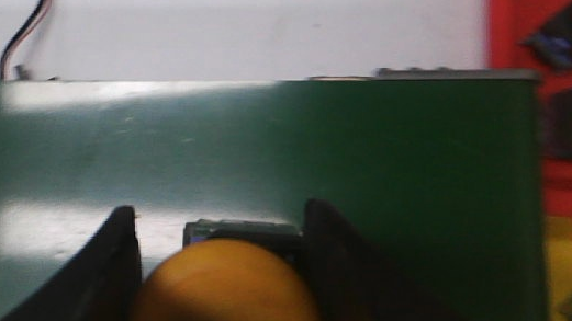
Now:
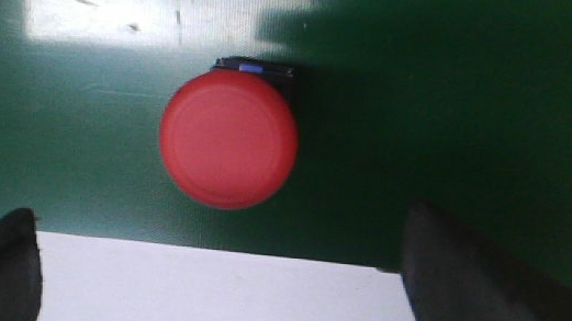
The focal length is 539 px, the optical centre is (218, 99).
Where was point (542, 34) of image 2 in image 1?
[418, 188]
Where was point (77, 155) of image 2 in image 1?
hidden
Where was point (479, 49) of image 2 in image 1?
[371, 200]
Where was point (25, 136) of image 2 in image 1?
out of view
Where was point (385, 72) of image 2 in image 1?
[301, 220]
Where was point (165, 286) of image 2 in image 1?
out of view
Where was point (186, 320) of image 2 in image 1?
out of view
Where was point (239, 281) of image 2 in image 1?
out of view
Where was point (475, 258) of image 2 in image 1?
on the gripper
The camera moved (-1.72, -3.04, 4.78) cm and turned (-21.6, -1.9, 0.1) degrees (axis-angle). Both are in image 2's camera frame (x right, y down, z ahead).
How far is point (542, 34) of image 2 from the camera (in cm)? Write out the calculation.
Match in image 1: (418, 188)
Lens distortion: small
Corrected for the turn = (418, 188) rotated by (21.6, 1.9, -0.1) degrees = (441, -18)
Shift in x = 441 - 542 = -101 px
Pixels from centre = 441 - 218 = 223 px
Depth = (focal length · move right - pixels from centre · move ahead) / shift = (539 · (-1.72) - 223 · 4.78) / (-101) = (-927.08 - 1065.94) / (-101) = -1993.02 / (-101) = 19.7 cm
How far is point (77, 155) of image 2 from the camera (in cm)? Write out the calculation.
Match in image 1: hidden, so can't triangulate
Depth by eye ≈ 23.2 cm
